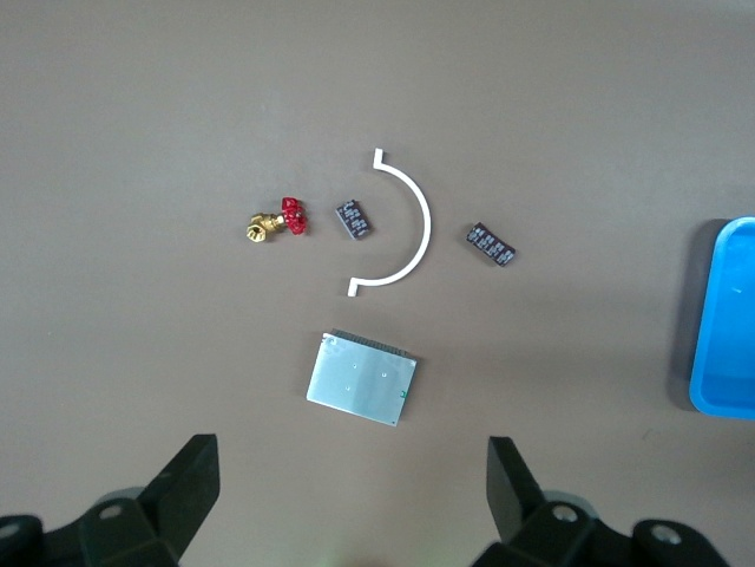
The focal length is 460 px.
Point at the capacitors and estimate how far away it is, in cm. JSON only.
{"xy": [354, 219], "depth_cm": 60.4}
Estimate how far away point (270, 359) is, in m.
0.661
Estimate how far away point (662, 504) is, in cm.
65.6
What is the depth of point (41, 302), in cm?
66.9
